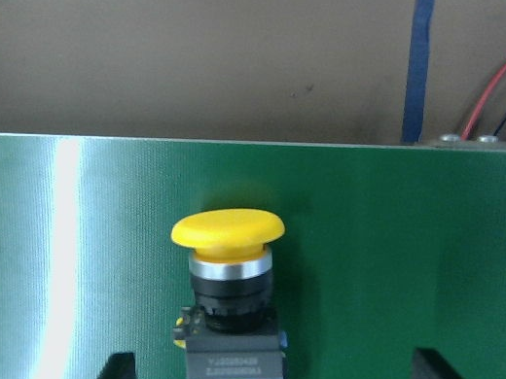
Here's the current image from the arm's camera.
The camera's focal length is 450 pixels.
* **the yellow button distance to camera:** 152 mm.
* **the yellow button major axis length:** 39 mm.
